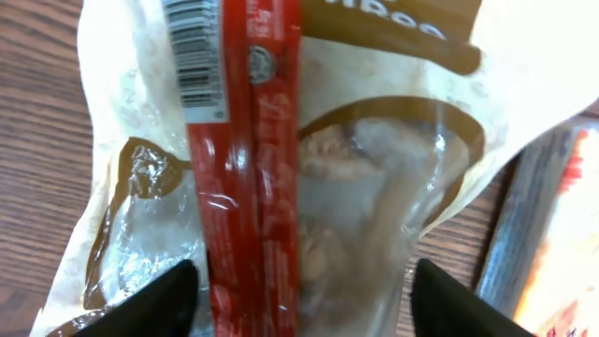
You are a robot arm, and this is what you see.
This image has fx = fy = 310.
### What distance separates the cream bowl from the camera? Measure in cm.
This image doesn't seem to have a cream bowl in it.

